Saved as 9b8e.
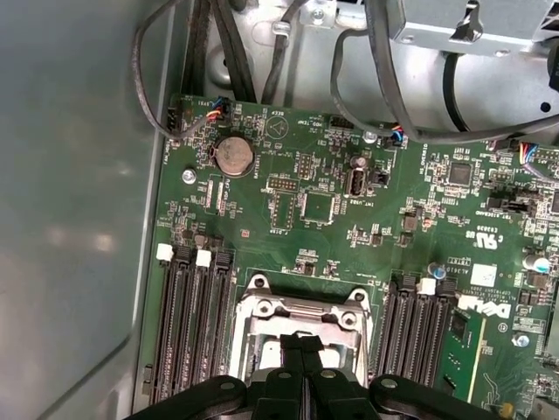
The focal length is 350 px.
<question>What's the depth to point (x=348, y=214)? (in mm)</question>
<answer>About 189 mm from the camera.</answer>
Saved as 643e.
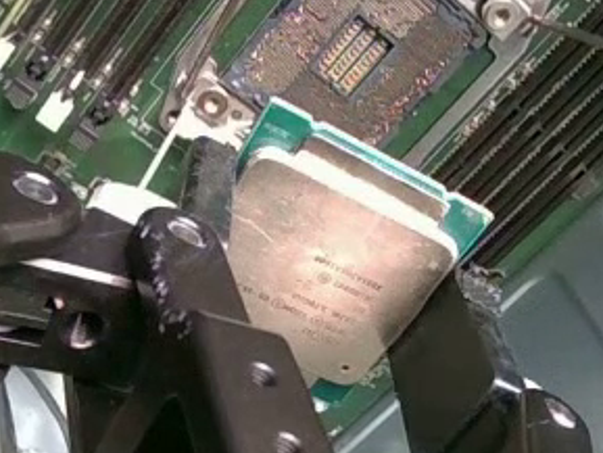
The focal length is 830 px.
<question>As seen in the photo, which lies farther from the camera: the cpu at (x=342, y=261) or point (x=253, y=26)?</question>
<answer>It would be point (x=253, y=26).</answer>
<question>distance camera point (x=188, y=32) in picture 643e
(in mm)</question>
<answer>235 mm, roughly.</answer>
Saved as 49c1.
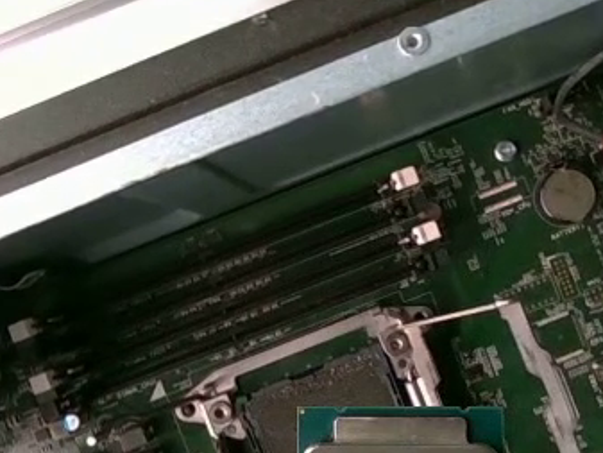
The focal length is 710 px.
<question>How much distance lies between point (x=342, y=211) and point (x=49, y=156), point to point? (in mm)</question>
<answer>About 151 mm apart.</answer>
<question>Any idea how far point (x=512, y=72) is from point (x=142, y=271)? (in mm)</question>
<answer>Somewhere around 152 mm.</answer>
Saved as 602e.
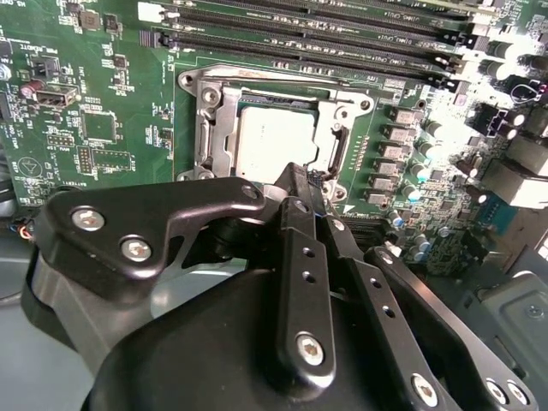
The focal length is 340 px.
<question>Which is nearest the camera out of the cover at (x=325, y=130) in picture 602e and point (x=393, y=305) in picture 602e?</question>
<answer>The nearer one is point (x=393, y=305) in picture 602e.</answer>
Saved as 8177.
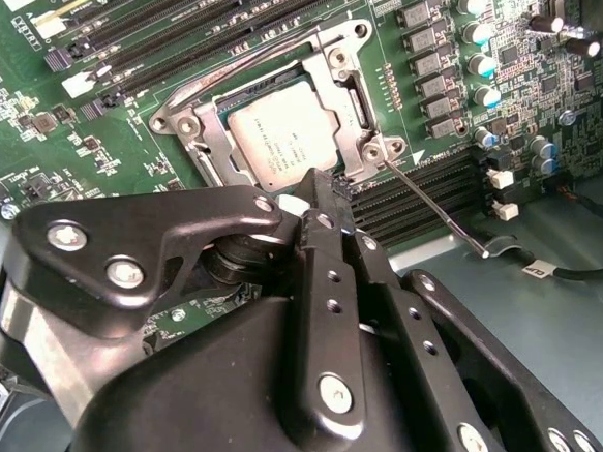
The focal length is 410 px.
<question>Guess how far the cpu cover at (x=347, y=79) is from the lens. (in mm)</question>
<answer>The cpu cover at (x=347, y=79) sits about 175 mm away.</answer>
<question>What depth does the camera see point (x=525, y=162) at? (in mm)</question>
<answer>Around 210 mm.</answer>
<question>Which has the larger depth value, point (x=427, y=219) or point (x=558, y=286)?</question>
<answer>Point (x=427, y=219) lies farther out.</answer>
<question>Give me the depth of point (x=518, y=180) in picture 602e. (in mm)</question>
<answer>Point (x=518, y=180) in picture 602e sits about 187 mm away.</answer>
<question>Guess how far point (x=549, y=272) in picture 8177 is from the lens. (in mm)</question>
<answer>That's 189 mm.</answer>
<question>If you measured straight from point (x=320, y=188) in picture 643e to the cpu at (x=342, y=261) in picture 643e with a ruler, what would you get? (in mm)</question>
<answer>Straight line: 14 mm.</answer>
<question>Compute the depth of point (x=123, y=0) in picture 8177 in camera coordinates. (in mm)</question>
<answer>149 mm, roughly.</answer>
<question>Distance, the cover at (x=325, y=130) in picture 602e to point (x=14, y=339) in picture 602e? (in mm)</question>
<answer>About 191 mm, straight-line.</answer>
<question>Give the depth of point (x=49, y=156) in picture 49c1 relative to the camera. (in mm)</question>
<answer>About 124 mm from the camera.</answer>
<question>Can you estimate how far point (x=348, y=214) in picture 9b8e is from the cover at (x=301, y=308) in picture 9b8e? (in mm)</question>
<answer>roughly 57 mm</answer>
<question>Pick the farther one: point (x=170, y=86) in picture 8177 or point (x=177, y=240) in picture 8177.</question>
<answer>Point (x=170, y=86) in picture 8177, I'd say.</answer>
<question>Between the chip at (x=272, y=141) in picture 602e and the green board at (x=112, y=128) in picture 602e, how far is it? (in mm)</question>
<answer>Straight line: 86 mm.</answer>
